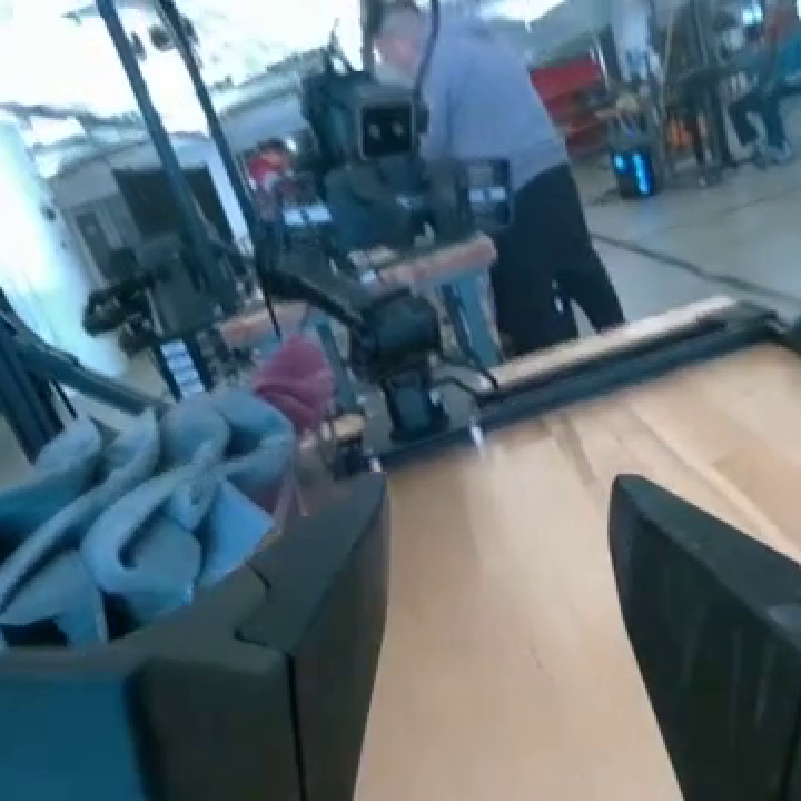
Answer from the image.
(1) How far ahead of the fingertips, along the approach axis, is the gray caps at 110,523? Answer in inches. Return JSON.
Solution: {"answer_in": 9.1}
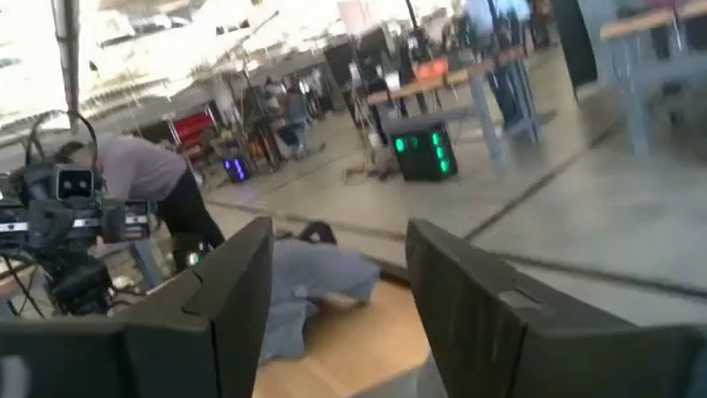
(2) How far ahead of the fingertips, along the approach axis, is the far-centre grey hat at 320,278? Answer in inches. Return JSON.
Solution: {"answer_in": 12.9}
